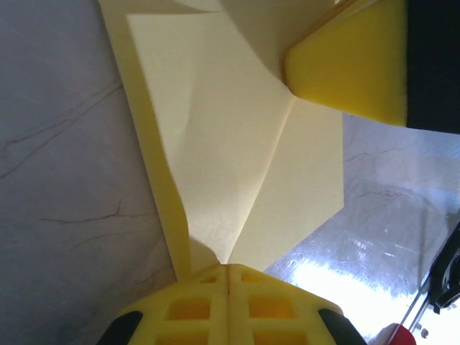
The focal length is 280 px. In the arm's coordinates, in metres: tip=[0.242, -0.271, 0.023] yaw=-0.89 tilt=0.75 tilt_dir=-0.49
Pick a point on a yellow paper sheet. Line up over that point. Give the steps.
Yellow paper sheet: pixel (241, 154)
Where the gripper would land: (217, 273)
Gap right in the picture ≈ 0.008 m
Gap up in the picture ≈ 0.041 m
Picture right, in the arm's axes = (cos(yaw), sin(yaw)) = (cos(-0.89), sin(-0.89)) = (0.629, -0.777)
Picture up, in the arm's axes = (-sin(yaw), cos(yaw)) = (0.777, 0.629)
Move = gap right * picture right + gap up * picture up = 0.008 * (0.629, -0.777) + 0.041 * (0.777, 0.629) = (0.037, 0.020) m
Target = tip + move = (0.242, -0.271) + (0.037, 0.020) = (0.279, -0.251) m
Distance to move = sqrt(0.037^2 + 0.020^2) = 0.042 m
Already lined up (within 0.02 m)? 0.042 >= 0.02, so no
